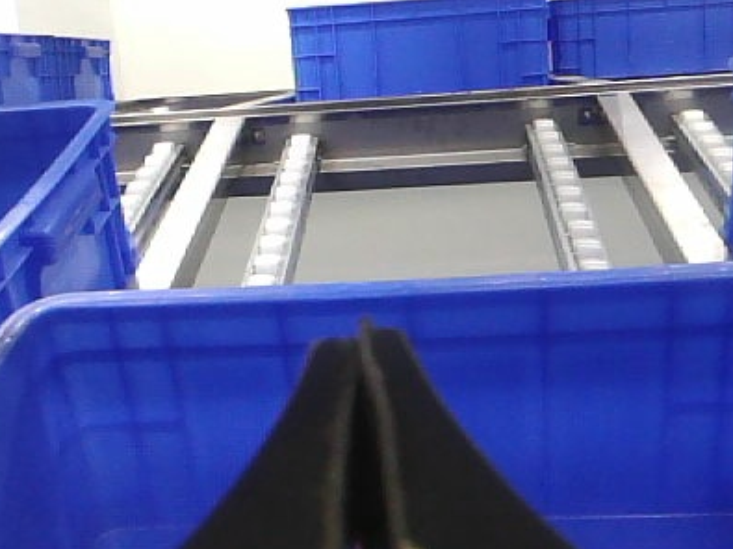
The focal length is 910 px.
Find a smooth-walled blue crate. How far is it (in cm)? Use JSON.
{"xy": [461, 43], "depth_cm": 140.2}
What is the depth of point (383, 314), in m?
0.472
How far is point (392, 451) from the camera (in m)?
0.085
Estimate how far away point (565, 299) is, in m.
0.461
